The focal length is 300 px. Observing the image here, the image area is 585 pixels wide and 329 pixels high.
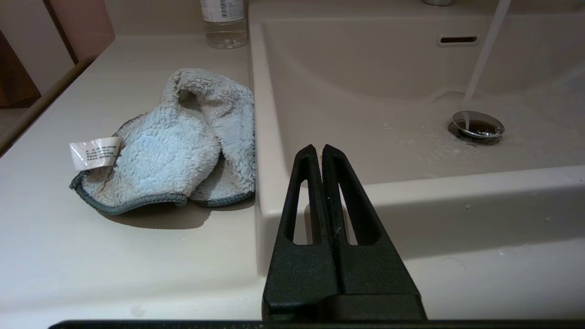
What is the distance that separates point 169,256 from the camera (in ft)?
0.638

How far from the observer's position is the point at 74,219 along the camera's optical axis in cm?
21.6

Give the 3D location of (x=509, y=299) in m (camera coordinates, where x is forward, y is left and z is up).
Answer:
(0.170, -0.125, -0.075)

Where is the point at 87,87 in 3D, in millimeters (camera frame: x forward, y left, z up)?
(364, 252, 101)

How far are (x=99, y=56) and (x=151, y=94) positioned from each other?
157 mm

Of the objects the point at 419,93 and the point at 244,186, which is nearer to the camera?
the point at 244,186

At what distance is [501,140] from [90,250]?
1.512ft

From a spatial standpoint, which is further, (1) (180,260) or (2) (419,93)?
(2) (419,93)

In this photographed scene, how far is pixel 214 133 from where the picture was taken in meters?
0.208

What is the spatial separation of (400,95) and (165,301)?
413 mm

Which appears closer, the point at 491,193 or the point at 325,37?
the point at 491,193

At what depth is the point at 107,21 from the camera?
1.535 feet

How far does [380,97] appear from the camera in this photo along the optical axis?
0.448 m

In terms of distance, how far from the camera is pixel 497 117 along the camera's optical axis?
431mm

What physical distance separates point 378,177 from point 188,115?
0.198 metres

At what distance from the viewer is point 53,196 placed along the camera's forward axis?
0.763 feet

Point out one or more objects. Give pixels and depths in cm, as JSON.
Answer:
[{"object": "sink basin", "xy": [365, 114], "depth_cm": 41.5}, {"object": "towel", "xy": [174, 146], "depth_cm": 19.6}, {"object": "worktop", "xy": [91, 255], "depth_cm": 19.5}]

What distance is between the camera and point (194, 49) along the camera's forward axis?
450 millimetres
